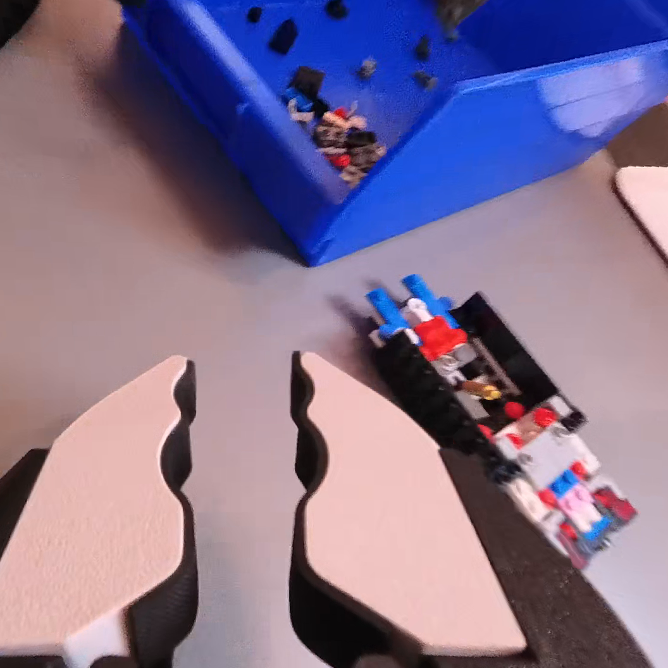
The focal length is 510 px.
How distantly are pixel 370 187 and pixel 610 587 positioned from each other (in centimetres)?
19.0

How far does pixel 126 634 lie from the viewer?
5.8 cm

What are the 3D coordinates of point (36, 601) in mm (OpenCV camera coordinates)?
(-39, 35, 58)

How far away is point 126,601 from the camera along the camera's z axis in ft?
0.195

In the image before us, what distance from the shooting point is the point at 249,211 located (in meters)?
0.253

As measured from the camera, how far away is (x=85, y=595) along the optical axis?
59 mm

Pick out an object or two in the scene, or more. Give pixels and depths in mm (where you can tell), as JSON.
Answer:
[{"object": "bin", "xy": [525, 141]}, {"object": "partly built Lego model", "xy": [492, 410], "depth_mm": 236}]

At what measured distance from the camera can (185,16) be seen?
0.733 ft

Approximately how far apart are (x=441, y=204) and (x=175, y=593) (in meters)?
0.246

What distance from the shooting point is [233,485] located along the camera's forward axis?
0.175m

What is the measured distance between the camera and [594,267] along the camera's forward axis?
1.152ft

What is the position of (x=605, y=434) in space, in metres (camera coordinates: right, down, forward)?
(0.128, 0.052, 0.274)

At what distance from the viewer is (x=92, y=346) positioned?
179 mm
